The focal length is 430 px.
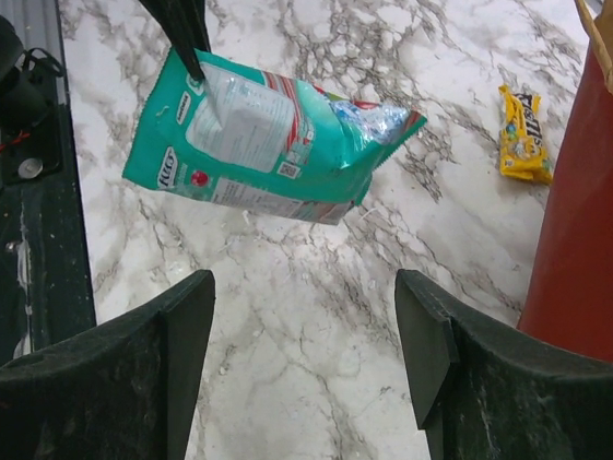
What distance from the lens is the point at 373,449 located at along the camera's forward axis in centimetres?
36.8

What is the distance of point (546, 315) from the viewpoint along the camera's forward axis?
10.71 inches

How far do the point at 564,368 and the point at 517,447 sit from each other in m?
0.014

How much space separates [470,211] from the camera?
0.452m

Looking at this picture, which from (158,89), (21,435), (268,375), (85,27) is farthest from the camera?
(85,27)

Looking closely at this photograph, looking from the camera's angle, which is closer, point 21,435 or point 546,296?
point 21,435

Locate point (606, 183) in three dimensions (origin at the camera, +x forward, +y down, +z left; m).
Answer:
(0.220, -0.025, -0.160)

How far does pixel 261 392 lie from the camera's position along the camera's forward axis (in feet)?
1.306

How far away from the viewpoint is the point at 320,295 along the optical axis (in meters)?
0.431

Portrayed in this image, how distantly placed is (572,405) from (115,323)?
0.088m

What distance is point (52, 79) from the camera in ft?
1.944

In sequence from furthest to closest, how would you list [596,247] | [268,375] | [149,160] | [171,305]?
1. [268,375]
2. [149,160]
3. [596,247]
4. [171,305]

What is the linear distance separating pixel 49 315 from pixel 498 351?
486mm

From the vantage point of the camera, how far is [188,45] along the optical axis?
0.220 metres

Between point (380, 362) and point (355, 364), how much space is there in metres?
0.023

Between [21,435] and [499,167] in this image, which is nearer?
[21,435]

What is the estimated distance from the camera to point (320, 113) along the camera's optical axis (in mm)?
257

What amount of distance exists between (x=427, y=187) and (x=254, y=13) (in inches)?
14.46

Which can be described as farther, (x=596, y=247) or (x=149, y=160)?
(x=149, y=160)

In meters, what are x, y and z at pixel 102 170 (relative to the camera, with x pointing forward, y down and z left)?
(0.523, -0.071, 0.245)

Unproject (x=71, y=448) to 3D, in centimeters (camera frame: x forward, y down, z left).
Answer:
(6.6, 3.3, 3.5)

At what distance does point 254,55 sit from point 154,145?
1.174 feet

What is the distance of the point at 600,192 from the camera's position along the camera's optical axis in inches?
8.84
